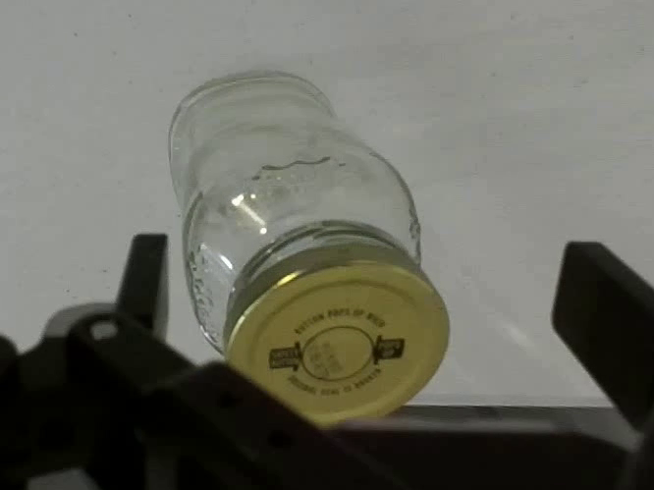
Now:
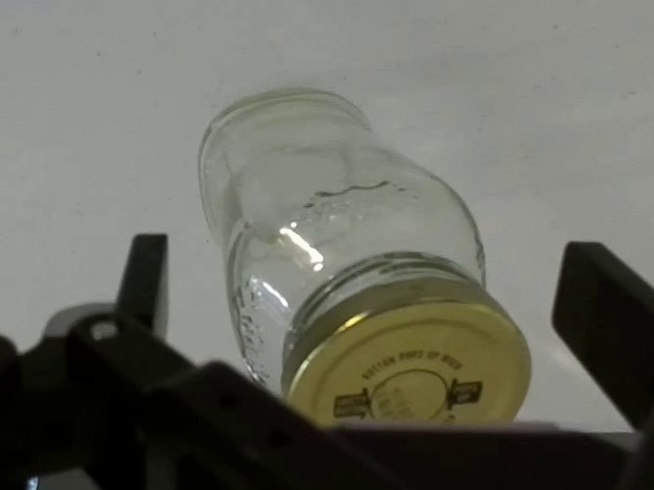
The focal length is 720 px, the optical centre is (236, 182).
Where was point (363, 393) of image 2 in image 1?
[296, 346]
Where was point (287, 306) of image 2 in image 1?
[231, 269]
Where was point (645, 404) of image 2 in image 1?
on the gripper
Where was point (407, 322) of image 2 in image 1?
[333, 282]
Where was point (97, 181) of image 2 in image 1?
[73, 155]
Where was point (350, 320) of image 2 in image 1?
[283, 279]
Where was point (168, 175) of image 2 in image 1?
[141, 151]
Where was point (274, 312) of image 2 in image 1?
[220, 274]
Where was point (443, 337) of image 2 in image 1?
[367, 296]
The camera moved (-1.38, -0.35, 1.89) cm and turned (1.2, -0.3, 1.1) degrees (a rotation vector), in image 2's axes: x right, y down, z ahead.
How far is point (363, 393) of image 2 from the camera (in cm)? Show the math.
Match in image 1: (296, 346)
Lens distortion: small
Corrected for the turn = (296, 346) rotated by (-1.2, 0.3, -1.1) degrees = (303, 361)
Disparity in x = 303 - 363 = -60 px
Pixels from centre = 303 - 236 = 67 px
Depth = (focal length * move right - pixels from centre * move ahead) / disparity = (720 * (-1.38) - 67 * 1.89) / (-60) = (-993.6 - 126.63) / (-60) = -1120.23 / (-60) = 18.7 cm
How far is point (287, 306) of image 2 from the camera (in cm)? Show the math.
Match in image 1: (231, 269)
Lens distortion: small
Corrected for the turn = (231, 269) rotated by (-1.2, 0.3, -1.1) degrees = (237, 284)
Disparity in x = 237 - 287 = -50 px
Pixels from centre = 237 - 236 = 1 px
Depth = (focal length * move right - pixels from centre * move ahead) / disparity = (720 * (-1.38) - 1 * 1.89) / (-50) = (-993.6 - 1.89) / (-50) = -995.49 / (-50) = 19.9 cm
